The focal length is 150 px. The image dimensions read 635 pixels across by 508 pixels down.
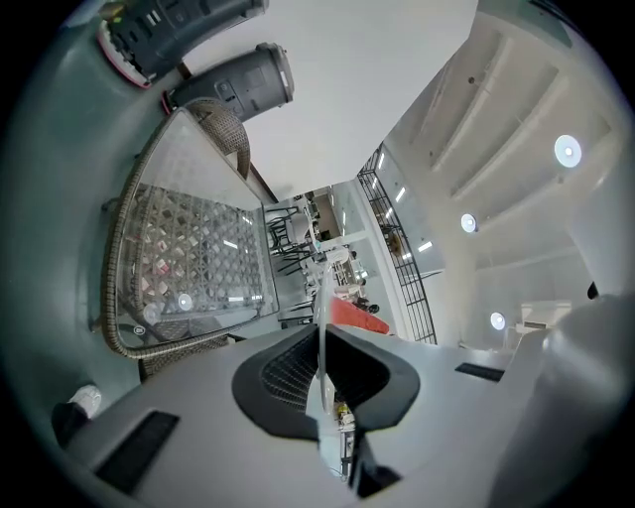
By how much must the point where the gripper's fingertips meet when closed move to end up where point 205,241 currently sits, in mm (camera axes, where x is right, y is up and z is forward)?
(-296, 81, 218)

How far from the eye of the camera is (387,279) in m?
4.13

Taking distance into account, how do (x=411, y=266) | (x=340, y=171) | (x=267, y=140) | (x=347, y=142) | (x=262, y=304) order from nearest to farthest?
(x=262, y=304) < (x=267, y=140) < (x=347, y=142) < (x=340, y=171) < (x=411, y=266)

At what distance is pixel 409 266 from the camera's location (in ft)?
14.61

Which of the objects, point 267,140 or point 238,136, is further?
point 267,140

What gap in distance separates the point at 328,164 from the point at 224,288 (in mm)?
2903

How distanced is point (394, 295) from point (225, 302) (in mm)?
4530

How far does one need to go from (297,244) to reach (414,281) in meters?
4.05

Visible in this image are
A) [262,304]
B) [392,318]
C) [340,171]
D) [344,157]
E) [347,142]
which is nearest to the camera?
[262,304]

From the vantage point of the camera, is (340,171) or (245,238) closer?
(245,238)

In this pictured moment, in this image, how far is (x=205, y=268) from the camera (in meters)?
0.31

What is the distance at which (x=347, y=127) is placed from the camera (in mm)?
1871

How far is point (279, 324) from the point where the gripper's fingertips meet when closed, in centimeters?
210.1

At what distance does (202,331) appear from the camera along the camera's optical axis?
238 mm

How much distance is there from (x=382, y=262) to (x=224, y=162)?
14.695ft

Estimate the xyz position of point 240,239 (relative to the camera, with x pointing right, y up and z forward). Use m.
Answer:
(-0.288, 0.047, 0.513)

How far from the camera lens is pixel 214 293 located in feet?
1.03

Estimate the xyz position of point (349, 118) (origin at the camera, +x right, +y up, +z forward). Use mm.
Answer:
(447, 1940, 1712)

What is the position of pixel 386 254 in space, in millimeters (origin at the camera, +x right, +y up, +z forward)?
(2039, -63, 4282)

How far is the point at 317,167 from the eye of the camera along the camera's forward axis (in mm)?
2616

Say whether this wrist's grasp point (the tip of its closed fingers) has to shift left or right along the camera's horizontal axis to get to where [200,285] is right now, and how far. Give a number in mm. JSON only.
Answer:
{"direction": "left", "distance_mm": 269}

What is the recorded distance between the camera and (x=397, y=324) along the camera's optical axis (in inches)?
148.70

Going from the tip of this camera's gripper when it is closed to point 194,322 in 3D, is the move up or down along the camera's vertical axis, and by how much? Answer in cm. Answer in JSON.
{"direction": "down", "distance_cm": 8.5}

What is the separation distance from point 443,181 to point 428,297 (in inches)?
169.22

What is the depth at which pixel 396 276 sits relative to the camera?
409.1cm

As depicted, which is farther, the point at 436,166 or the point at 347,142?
the point at 436,166

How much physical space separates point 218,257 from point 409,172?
267.73 inches
